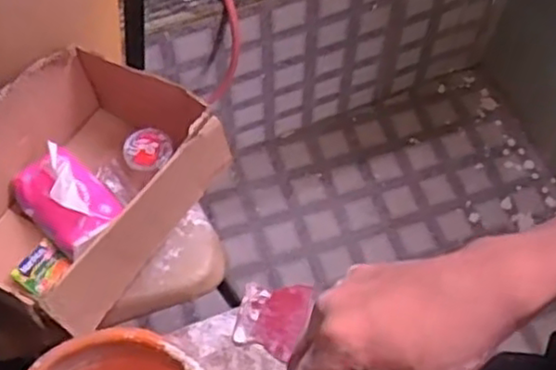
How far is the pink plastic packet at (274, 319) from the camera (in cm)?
109.4
